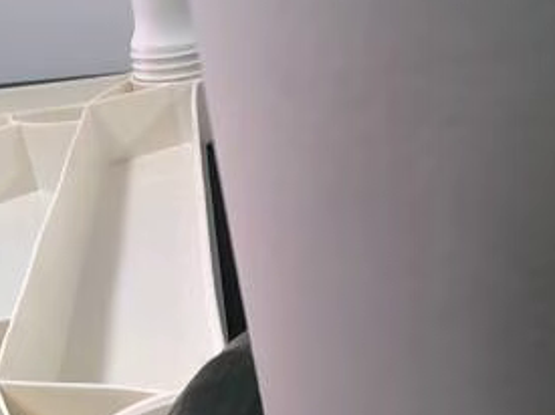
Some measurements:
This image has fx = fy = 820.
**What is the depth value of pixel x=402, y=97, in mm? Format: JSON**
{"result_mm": 50}

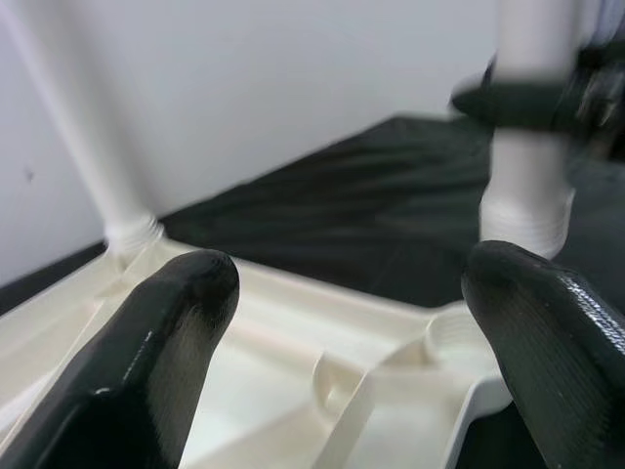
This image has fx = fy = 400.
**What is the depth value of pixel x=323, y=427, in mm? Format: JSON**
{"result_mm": 199}

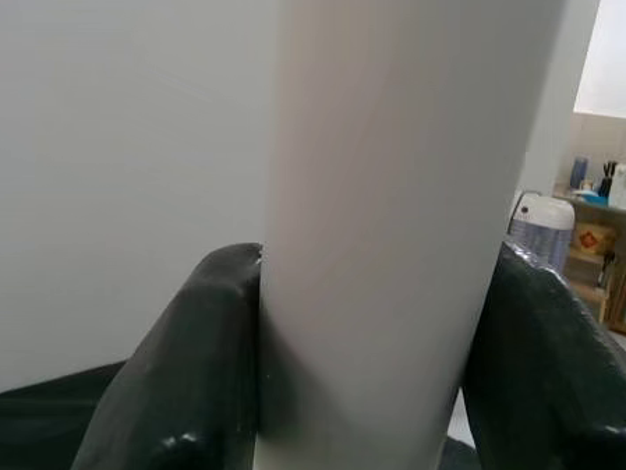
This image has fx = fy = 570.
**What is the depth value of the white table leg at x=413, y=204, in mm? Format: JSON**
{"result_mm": 62}

